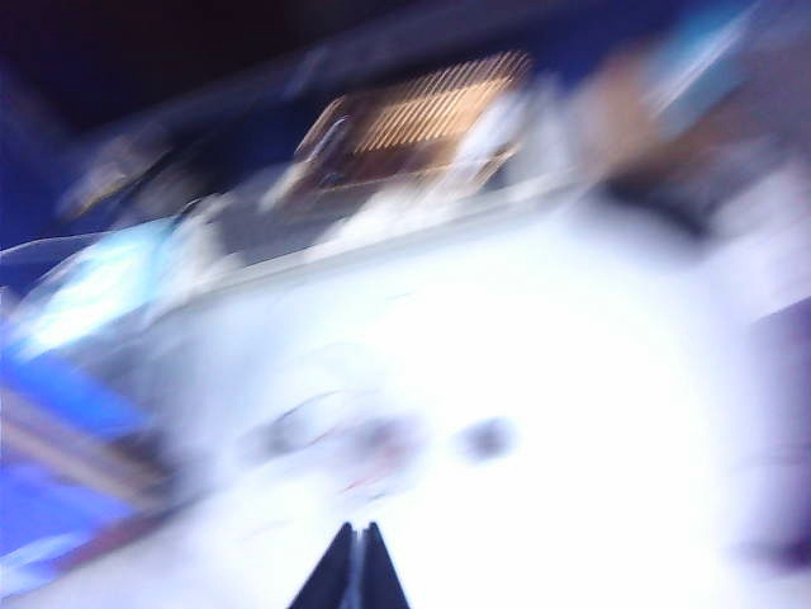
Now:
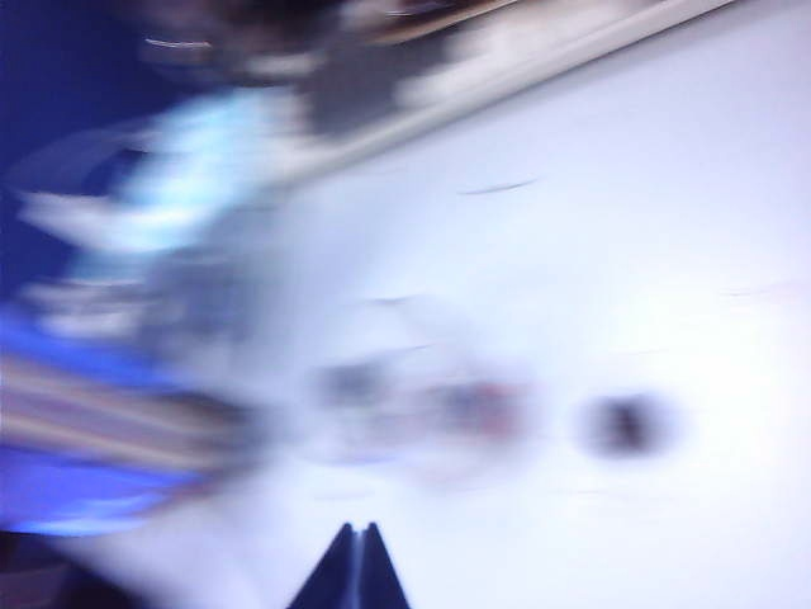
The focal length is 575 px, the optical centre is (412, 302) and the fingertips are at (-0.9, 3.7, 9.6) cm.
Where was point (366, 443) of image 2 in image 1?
[288, 479]
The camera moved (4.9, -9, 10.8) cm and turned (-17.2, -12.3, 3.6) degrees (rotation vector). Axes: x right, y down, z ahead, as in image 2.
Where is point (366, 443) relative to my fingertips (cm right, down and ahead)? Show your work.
Match in image 1: (288, 479)
Lens distortion: small
Without the rotation = (288, 479) rotated by (17.2, 12.3, -3.6) degrees = (422, 302)
Parallax in y = 302 - 443 = -141 px
Pixels from centre = 302 - 302 = 0 px
Depth = (focal length * move down - pixels from centre * move ahead) / parallax = (575 * (-9) - 0 * 10.8) / (-141) = (-5175 - 0) / (-141) = -5175 / (-141) = 36.7 cm
Right of the camera = (x - centre x) * depth / focal length = (366 - 412) * 36.7 / 575 = -2.9 cm
Down from the camera = (y - centre y) * depth / focal length = (443 - 302) * 36.7 / 575 = 9.0 cm
From the fingertips = (right, down, depth) - fingertips = (-2.9, 9.0, 36.7) - (-0.9, 3.7, 9.6) = (-2.0, 5.3, 27.1) cm
Between the fingers? no
